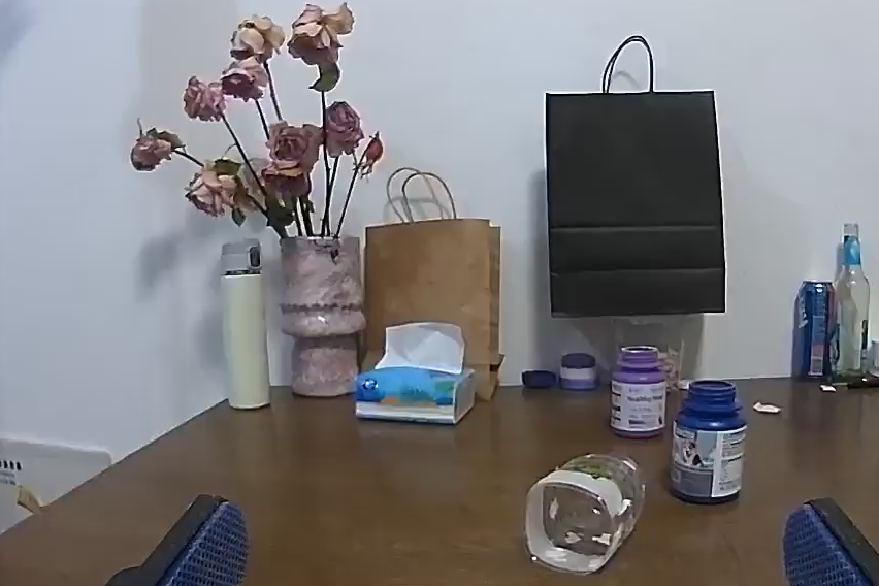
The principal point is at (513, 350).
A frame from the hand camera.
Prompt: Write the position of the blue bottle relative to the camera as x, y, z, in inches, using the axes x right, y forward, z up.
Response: (6.2, 19.6, -4.1)

